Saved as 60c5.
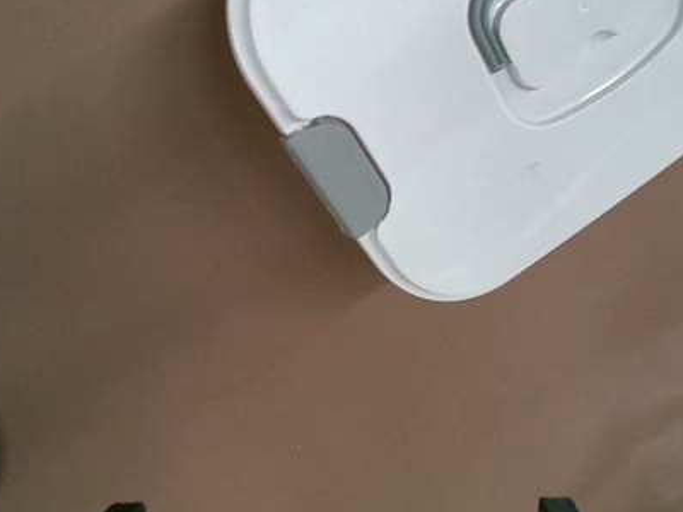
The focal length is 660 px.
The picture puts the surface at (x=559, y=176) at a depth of 37.3 cm.
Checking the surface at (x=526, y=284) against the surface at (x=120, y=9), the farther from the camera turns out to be the surface at (x=526, y=284).
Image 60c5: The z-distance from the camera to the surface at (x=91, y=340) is 49.7 cm.
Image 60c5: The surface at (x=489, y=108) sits 34.7 cm from the camera.
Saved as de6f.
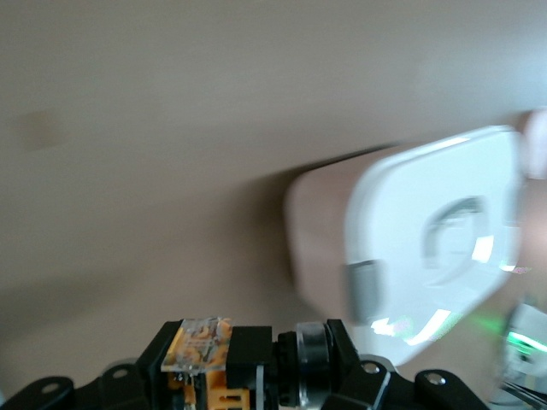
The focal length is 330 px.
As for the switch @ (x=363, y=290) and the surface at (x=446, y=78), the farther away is the surface at (x=446, y=78).
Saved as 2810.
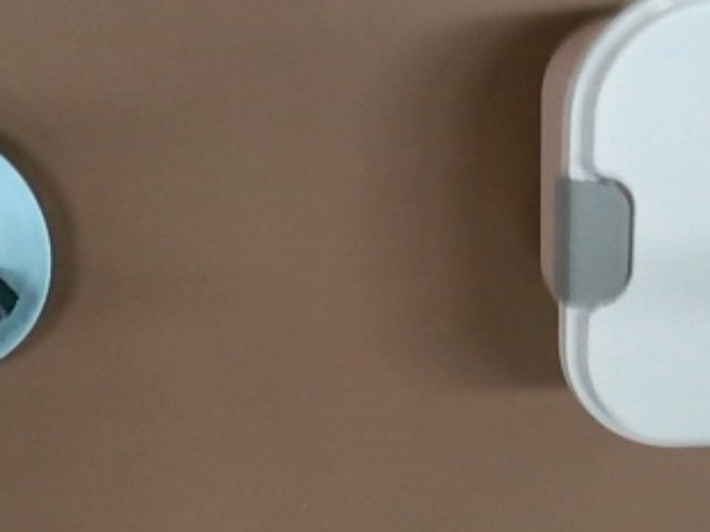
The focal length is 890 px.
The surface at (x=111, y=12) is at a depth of 54.4 cm.
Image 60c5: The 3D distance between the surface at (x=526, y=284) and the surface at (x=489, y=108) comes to 27.1 cm.
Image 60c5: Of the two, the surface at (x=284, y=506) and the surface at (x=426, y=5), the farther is the surface at (x=284, y=506).
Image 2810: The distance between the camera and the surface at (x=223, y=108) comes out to 57.0 cm.
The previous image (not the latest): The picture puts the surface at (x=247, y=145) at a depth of 39.4 cm.
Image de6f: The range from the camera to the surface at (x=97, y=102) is 30.2 cm.
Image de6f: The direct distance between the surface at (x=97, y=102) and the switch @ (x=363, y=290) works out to 30.3 cm.
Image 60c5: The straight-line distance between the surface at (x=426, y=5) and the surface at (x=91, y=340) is 33.9 cm.
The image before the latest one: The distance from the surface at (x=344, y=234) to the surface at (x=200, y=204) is 16.6 cm.
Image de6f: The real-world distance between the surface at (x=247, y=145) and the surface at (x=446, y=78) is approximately 42.9 cm.
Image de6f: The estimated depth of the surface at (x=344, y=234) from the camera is 30.1 cm.
